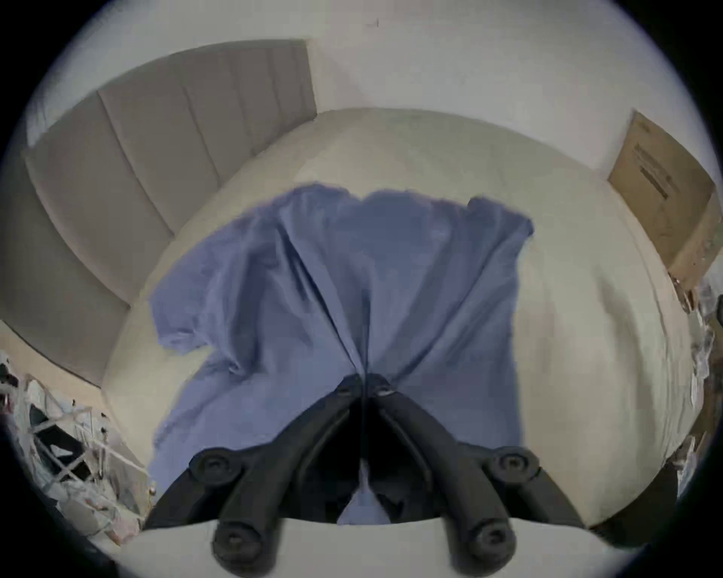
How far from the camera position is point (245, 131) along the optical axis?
385 millimetres

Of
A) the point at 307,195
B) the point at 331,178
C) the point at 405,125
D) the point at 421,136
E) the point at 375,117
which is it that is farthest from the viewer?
the point at 375,117

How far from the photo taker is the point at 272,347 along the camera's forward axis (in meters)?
0.18

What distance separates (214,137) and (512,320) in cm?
59.9

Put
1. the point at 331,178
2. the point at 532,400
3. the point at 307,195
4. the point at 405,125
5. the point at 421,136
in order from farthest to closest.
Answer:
1. the point at 405,125
2. the point at 421,136
3. the point at 331,178
4. the point at 307,195
5. the point at 532,400

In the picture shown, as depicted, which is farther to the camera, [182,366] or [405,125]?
[405,125]

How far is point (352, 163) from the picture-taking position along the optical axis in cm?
35.1

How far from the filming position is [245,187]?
35.0 centimetres

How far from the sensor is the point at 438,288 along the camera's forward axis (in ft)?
0.62

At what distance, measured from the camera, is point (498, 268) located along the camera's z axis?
0.20m

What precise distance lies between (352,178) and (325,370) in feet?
0.95

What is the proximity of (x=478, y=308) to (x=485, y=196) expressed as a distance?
215 mm

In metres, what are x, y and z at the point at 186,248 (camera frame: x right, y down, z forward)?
(-0.290, -0.069, 0.272)

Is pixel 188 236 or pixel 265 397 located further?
pixel 188 236

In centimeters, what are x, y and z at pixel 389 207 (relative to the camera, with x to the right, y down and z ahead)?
(3.4, -10.2, 25.1)

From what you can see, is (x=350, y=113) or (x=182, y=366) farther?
(x=350, y=113)

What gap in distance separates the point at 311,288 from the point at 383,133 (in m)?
0.49

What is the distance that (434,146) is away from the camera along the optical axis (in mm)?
397

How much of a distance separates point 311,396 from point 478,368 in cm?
14.0

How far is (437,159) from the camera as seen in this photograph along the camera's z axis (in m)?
0.35

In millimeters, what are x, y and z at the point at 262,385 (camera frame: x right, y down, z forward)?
(-88, 85, 164)

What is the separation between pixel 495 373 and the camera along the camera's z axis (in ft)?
0.50

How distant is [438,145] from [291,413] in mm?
559
